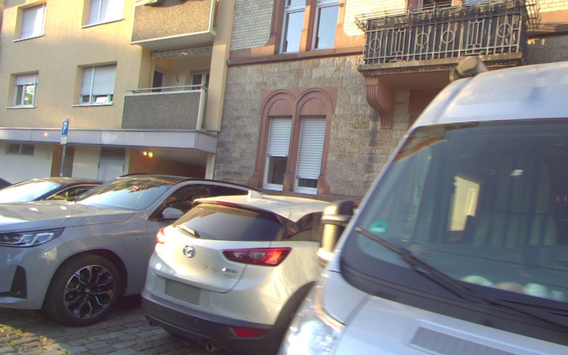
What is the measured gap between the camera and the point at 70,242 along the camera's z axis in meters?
4.47

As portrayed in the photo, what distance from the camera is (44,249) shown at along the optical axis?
428 cm

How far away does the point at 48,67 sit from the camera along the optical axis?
18.1 m

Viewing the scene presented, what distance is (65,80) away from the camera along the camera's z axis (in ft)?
56.4

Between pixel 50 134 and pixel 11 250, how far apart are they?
1316 centimetres

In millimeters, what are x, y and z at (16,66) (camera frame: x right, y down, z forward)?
(-11073, -4406, 19724)

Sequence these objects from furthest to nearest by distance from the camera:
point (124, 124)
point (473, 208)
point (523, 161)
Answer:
point (124, 124) > point (473, 208) > point (523, 161)

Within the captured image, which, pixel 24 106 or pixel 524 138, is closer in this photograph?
pixel 524 138

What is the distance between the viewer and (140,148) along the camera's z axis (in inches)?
514

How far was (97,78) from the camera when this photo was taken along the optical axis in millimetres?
16344

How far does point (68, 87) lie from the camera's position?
17.0 meters

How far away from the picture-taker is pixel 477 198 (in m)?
3.65

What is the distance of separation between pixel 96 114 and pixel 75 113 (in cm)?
134

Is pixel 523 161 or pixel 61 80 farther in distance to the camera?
pixel 61 80

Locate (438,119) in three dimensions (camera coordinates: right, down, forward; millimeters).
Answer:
(786, -284, 2131)

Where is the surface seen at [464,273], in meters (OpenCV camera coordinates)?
(1.45, 0.74, 3.25)

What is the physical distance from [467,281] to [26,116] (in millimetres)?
19674

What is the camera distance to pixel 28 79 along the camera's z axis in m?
19.5

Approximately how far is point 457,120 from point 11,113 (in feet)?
70.6

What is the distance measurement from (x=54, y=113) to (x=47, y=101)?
0.69 m

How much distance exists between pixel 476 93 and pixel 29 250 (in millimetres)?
4140

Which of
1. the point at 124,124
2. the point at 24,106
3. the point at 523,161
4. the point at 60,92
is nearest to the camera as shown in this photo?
the point at 523,161

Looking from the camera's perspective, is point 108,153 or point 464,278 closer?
point 464,278
